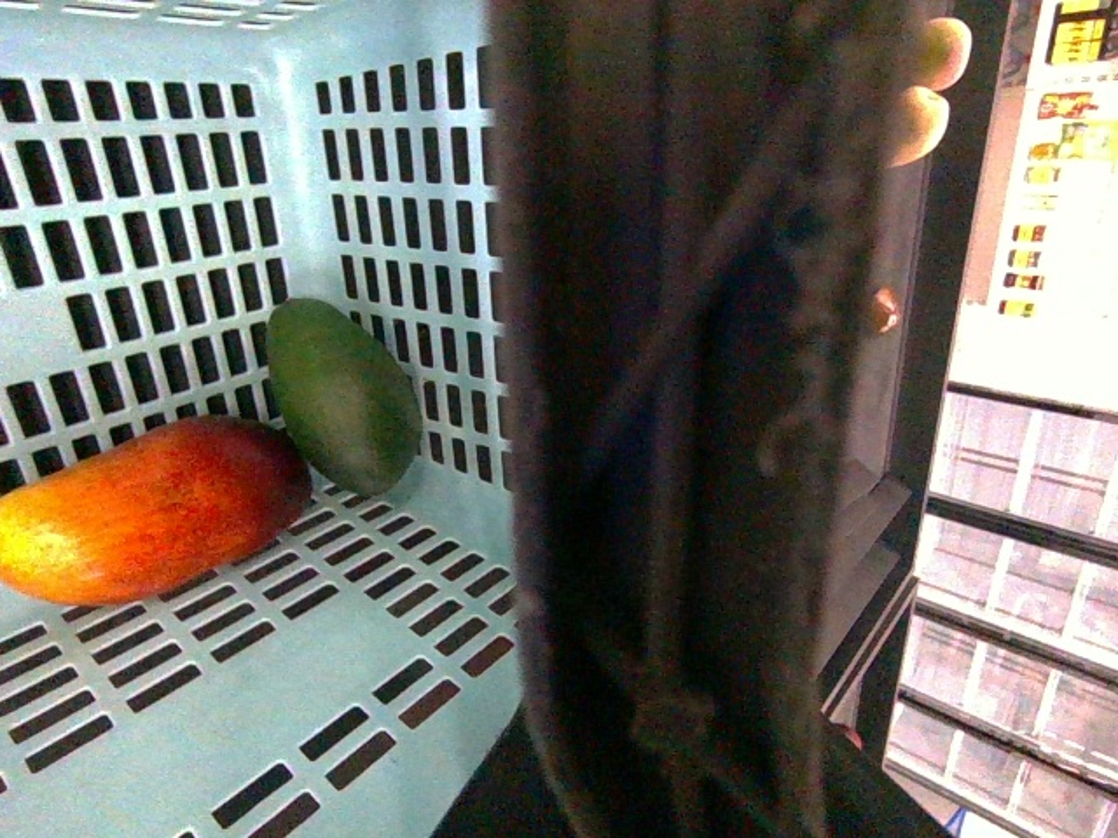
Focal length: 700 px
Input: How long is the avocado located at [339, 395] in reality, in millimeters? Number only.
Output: 87
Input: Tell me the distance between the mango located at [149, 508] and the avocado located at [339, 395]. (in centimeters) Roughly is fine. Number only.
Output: 8
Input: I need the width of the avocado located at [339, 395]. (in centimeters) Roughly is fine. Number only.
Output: 6
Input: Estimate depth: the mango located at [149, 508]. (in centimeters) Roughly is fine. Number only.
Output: 25
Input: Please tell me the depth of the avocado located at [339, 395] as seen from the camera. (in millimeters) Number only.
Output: 295
